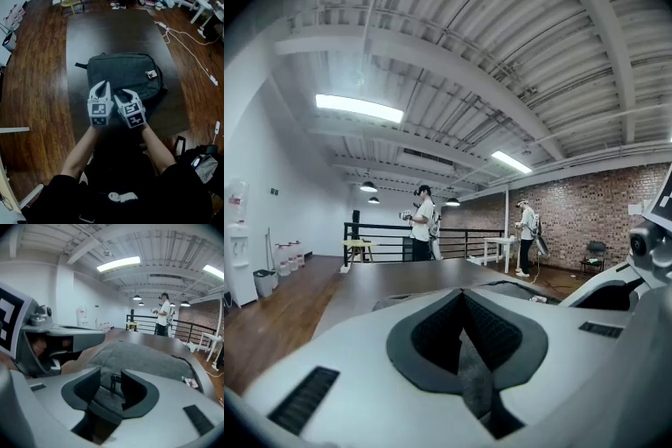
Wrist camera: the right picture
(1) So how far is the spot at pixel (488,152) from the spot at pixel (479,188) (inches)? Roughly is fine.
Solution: 97
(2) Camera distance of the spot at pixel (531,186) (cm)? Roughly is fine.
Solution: 353
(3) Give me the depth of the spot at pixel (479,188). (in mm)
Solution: 5614
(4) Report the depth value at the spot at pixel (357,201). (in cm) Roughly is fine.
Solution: 527
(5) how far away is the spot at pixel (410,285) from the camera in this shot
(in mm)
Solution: 599
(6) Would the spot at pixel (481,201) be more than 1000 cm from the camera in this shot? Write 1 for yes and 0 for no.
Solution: 0
